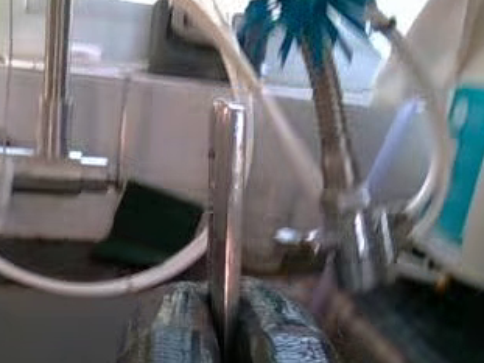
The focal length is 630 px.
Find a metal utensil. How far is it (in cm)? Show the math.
Location: (226, 201)
Edge pixels: (222, 355), (229, 102)
Size in pixels = √((229 − 222)² + (355 − 102)²) = 253 px
Physical size ≈ 3.5 cm
Depth = focal length × physical size ÷ size in pixels = 630 × 3.5 ÷ 253 = 8.7 cm
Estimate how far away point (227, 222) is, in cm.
8.7
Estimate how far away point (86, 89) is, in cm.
42.9
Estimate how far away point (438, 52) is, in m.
0.426
